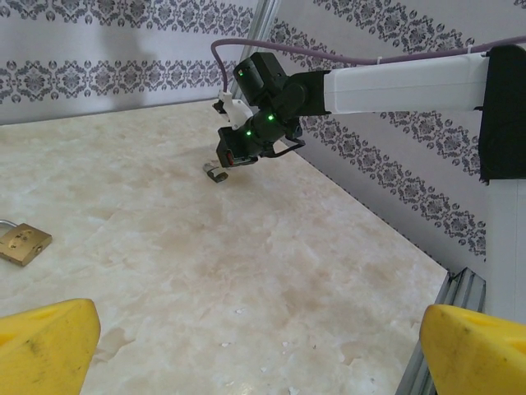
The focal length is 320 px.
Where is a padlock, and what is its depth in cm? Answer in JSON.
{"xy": [25, 242], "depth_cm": 38.3}
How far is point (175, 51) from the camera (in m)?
0.70
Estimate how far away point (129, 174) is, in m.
0.56
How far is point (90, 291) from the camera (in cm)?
38.3
